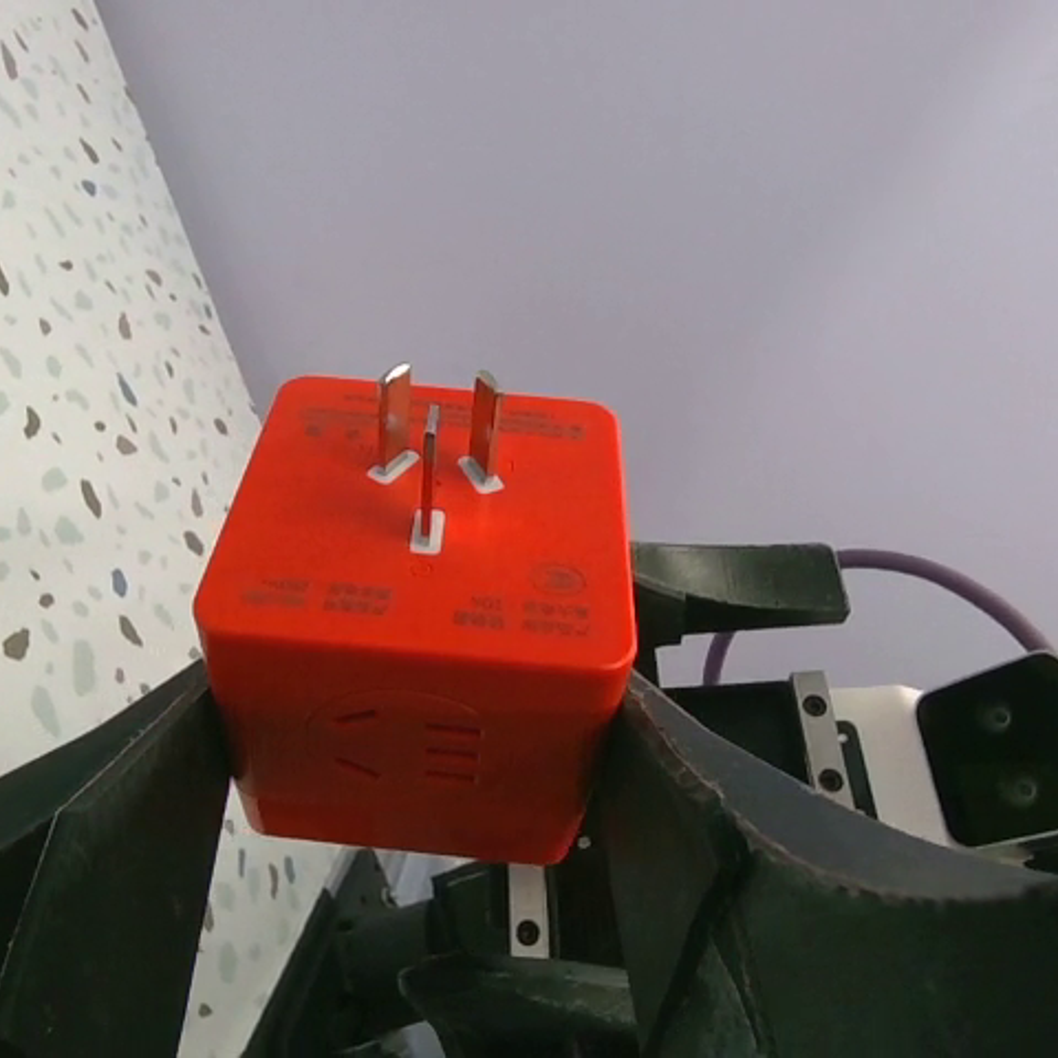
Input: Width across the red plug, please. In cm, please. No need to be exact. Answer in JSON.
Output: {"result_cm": 6}
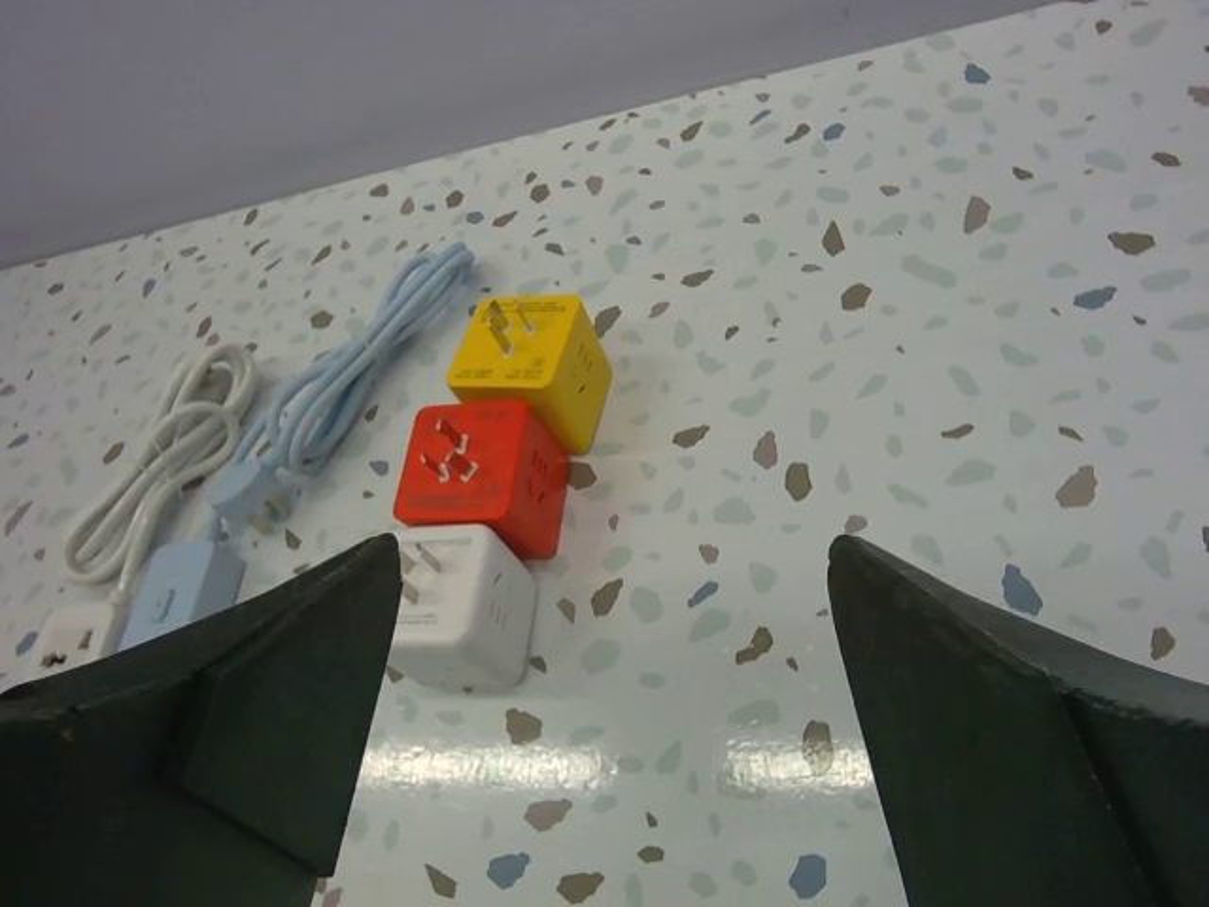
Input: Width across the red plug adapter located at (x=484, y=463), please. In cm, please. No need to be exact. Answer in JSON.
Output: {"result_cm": 8}
